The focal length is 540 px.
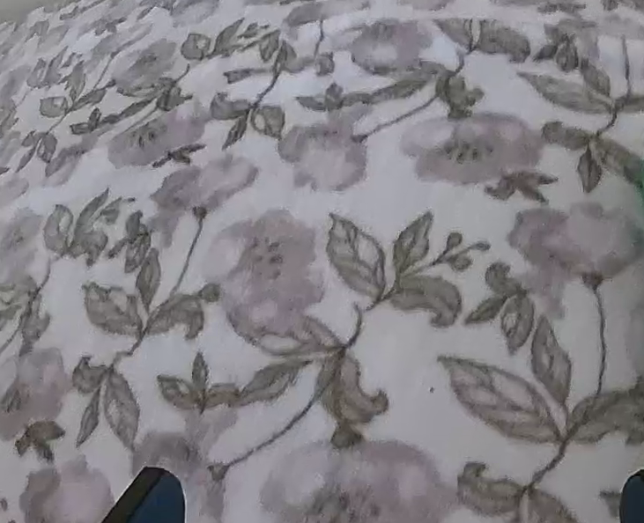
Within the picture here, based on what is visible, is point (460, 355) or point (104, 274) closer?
point (460, 355)

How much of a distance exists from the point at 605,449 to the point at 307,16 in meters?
0.371

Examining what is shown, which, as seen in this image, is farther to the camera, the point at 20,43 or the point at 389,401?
the point at 20,43

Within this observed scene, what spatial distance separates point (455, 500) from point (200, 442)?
0.117m

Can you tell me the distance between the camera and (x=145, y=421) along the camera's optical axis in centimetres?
24.8

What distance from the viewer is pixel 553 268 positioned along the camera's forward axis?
237mm

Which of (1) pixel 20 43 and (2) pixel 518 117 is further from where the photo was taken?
(1) pixel 20 43

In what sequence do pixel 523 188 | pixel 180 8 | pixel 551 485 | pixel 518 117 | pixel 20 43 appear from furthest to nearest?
1. pixel 20 43
2. pixel 180 8
3. pixel 518 117
4. pixel 523 188
5. pixel 551 485

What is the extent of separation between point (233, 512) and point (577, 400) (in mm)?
155

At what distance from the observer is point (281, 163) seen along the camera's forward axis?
31.5 centimetres

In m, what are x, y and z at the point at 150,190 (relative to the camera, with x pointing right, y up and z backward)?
(-0.110, 0.046, -0.333)

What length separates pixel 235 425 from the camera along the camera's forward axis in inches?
9.25

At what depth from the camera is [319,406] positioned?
22.8 cm

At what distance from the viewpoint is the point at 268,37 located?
0.392 meters

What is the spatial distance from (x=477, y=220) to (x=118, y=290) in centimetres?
20.1

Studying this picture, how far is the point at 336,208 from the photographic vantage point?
0.287 metres

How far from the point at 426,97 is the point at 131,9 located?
14.66 inches

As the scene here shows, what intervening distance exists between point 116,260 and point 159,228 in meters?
0.032

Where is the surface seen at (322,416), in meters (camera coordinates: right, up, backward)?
(-0.001, -0.066, -0.227)

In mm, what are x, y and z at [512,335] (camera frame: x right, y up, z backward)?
(83, -32, -225)

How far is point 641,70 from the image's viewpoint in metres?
0.289

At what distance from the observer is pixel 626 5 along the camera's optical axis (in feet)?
1.092

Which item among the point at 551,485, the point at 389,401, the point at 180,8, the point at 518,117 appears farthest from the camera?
the point at 180,8
